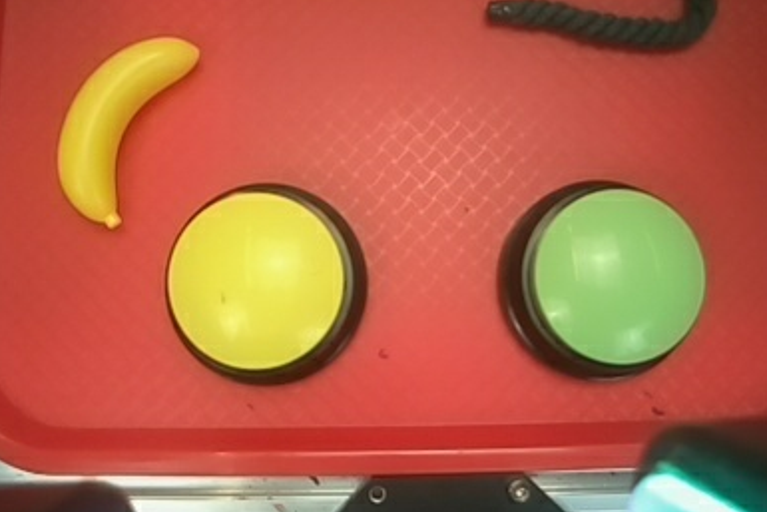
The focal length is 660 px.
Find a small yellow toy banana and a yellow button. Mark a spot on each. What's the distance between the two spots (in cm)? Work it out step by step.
Small yellow toy banana: at (118, 122), depth ~ 28.3 cm
Yellow button: at (263, 281), depth ~ 26.1 cm
Offset in the image plane ~ 9.8 cm
Depth offset = 28.3 - 26.1 = 2.2 cm
Total distance = sqrt(offset in the image plane**2 + depth offset**2) = sqrt(9.8**2 + 2.2**2) = 10.0 cm
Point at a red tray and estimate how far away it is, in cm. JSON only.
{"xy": [389, 0], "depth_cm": 30.3}
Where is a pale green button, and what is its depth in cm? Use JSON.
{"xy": [612, 277], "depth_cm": 26.3}
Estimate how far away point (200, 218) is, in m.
0.268
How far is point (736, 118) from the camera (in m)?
0.300
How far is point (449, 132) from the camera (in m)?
0.298
